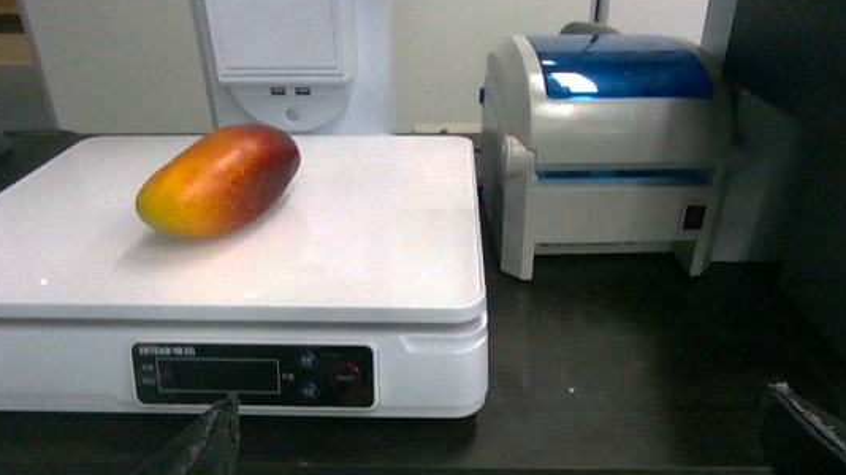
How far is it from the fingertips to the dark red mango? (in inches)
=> 12.5
